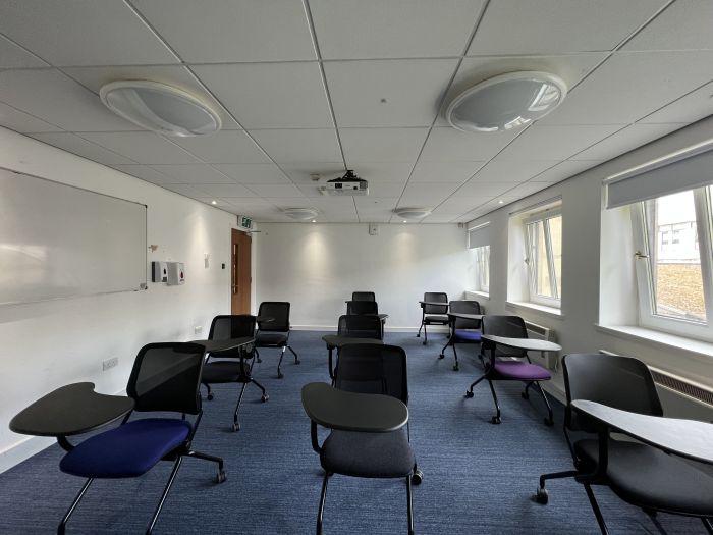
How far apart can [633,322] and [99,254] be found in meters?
5.45

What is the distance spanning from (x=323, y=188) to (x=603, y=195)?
2.90 metres

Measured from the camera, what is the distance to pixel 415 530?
5.48 feet

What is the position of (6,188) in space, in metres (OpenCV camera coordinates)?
(-2.69, -0.61, 2.15)

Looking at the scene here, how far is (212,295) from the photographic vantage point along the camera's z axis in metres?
5.06

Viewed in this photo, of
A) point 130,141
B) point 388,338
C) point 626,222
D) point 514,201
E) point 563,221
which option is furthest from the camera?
point 388,338

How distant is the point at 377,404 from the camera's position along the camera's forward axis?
61.9 inches

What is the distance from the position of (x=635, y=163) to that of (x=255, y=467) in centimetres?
407

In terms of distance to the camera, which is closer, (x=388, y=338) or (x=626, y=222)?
(x=626, y=222)

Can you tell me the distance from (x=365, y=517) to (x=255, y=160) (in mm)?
3006

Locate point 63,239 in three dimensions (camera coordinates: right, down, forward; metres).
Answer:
(-2.67, -0.25, 2.56)

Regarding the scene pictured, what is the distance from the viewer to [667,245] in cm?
250

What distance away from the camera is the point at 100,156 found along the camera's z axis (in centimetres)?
270

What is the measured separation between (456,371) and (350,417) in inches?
131

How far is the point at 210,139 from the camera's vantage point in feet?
7.60

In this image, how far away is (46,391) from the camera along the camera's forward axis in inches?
94.0

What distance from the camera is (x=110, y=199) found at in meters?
3.01

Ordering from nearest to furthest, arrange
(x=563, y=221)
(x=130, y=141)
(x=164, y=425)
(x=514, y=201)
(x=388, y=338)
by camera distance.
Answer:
(x=164, y=425), (x=130, y=141), (x=563, y=221), (x=514, y=201), (x=388, y=338)

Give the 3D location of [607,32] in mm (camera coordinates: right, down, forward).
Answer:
(1114, -1044, 1243)

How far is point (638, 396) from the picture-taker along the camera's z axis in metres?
1.78

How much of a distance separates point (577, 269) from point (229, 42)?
375cm

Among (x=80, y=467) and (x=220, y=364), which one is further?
(x=220, y=364)

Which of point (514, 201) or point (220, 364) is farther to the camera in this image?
point (514, 201)
